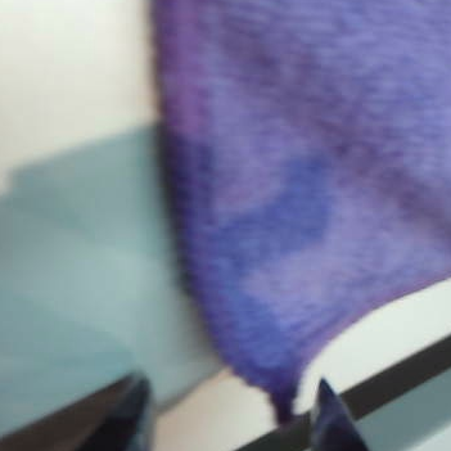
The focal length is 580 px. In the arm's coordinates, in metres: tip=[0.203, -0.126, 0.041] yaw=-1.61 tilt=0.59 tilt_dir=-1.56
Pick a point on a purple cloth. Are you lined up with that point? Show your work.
Purple cloth: at (424, 58)
Where the gripper would land: (187, 334)
Gap right in the picture: about 0.042 m
Gap up in the picture: about 0.050 m
Picture right, in the arm's axes = (cos(yaw), sin(yaw)) = (cos(-1.61), sin(-1.61)) = (-0.039, -0.999)
Picture up, in the arm's axes = (-sin(yaw), cos(yaw)) = (0.999, -0.039)
Move = gap right * picture right + gap up * picture up = 0.042 * (-0.039, -0.999) + 0.050 * (0.999, -0.039) = (0.048, -0.044) m
Goal = tip + move = (0.203, -0.126) + (0.048, -0.044) = (0.251, -0.170) m
Distance to move = sqrt(0.048^2 + (-0.044)^2) = 0.065 m
Lined up (within 0.02 m)? 0.065 >= 0.02, so no
